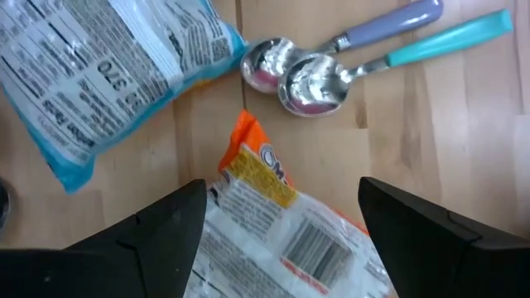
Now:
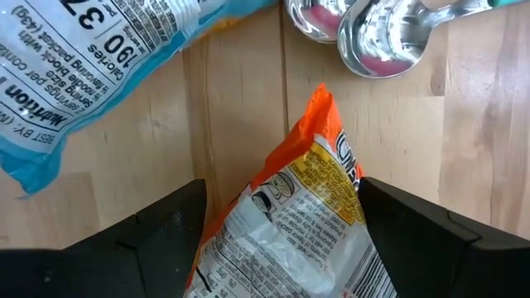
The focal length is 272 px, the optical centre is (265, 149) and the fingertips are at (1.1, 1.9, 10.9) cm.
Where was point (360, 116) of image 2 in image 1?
[304, 145]
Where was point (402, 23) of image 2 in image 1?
[323, 79]
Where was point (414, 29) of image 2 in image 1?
[334, 82]
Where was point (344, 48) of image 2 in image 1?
[282, 96]
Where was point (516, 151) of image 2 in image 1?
[429, 168]
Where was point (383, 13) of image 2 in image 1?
[304, 74]
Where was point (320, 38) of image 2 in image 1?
[266, 91]
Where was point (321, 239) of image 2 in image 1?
[260, 219]
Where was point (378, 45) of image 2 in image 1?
[301, 94]
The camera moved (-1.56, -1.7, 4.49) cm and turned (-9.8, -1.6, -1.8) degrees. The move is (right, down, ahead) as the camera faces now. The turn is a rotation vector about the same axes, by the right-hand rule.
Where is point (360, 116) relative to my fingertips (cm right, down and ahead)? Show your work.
Same point in image 1: (304, 145)
Lens distortion: small
Without the rotation = (304, 145) rotated by (9.8, 1.6, 1.8) degrees = (313, 99)
Disparity in x = 313 − 360 = -47 px
Pixels from centre = 313 − 265 = 48 px
Depth = (focal length × move right − pixels from centre × move ahead) ÷ disparity = (272 × (-1.56) − 48 × 4.49) ÷ (-47) = (-424.32 − 215.52) ÷ (-47) = -639.84 ÷ (-47) = 13.6 cm
Right of the camera = (x − centre x) × depth ÷ focal length = (360 − 265) × 13.6 ÷ 272 = 4.8 cm
Down from the camera = (y − centre y) × depth ÷ focal length = (116 − 149) × 13.6 ÷ 272 = -1.7 cm
Offset = (right, down, depth) − fingertips = (4.8, -1.7, 13.6) − (1.1, 1.9, 10.9) = (3.7, -3.6, 2.7) cm
Between the fingers? no
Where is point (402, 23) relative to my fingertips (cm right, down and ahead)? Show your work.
Same point in image 1: (323, 79)
Lens distortion: small
Without the rotation = (323, 79) rotated by (9.8, 1.6, 1.8) degrees = (338, 28)
Disparity in x = 338 − 402 = -64 px
Pixels from centre = 338 − 265 = 73 px
Depth = (focal length × move right − pixels from centre × move ahead) ÷ disparity = (272 × (-1.56) − 73 × 4.49) ÷ (-64) = (-424.32 − 327.77) ÷ (-64) = -752.09 ÷ (-64) = 11.8 cm
Right of the camera ≈ 6.1 cm
Down from the camera ≈ -5.6 cm
Offset = (right, down, depth) − fingertips = (6.1, -5.6, 11.8) − (1.1, 1.9, 10.9) = (5.0, -7.5, 0.9) cm
Between the fingers? no
